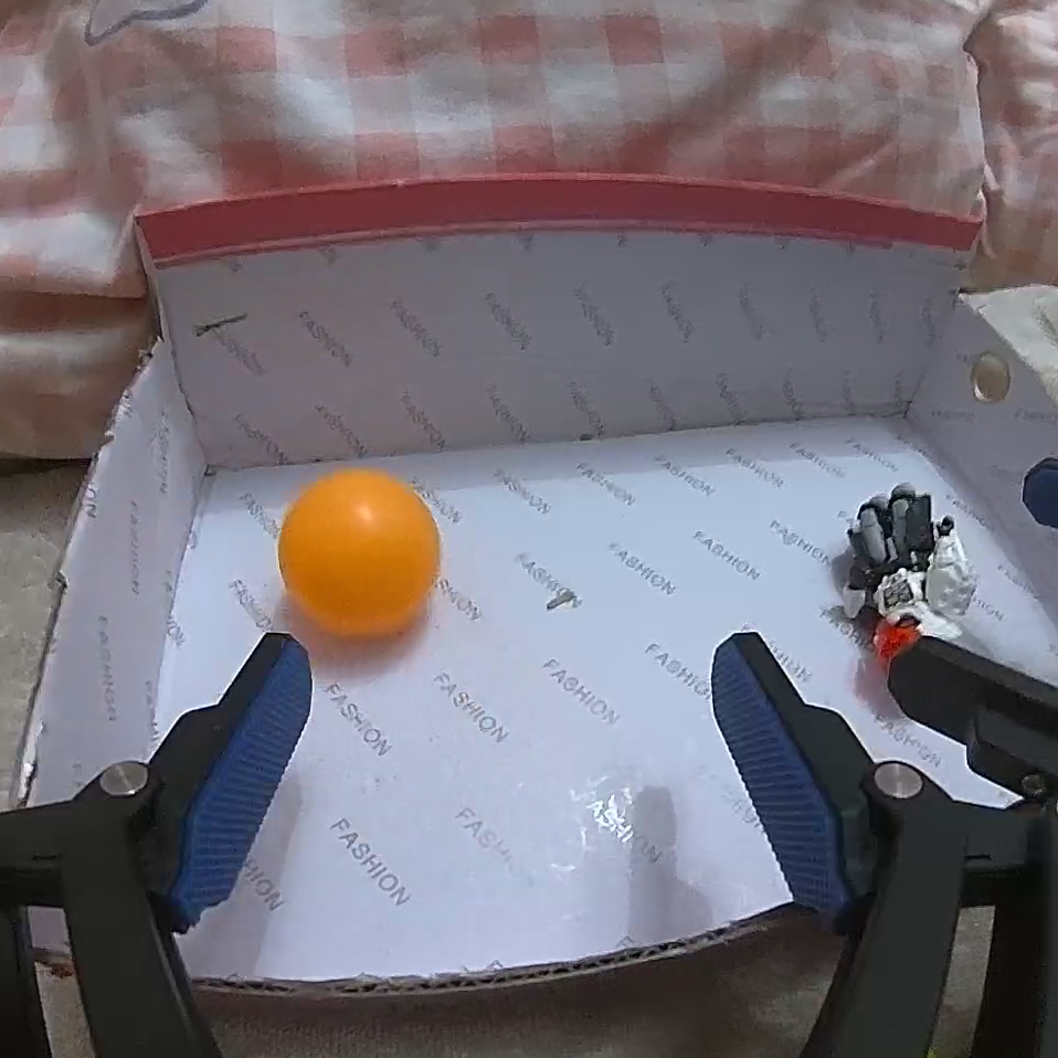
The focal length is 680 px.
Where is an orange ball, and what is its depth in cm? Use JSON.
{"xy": [356, 541], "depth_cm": 14.6}
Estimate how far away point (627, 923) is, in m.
0.114
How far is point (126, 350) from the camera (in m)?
0.169
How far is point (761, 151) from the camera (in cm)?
19.2
